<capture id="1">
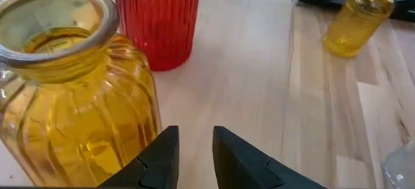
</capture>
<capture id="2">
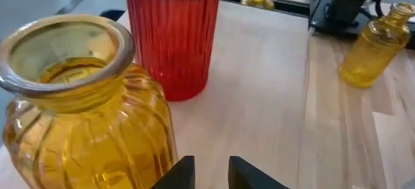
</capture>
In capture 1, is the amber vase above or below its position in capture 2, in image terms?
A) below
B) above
B
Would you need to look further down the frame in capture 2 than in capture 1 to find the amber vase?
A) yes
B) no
A
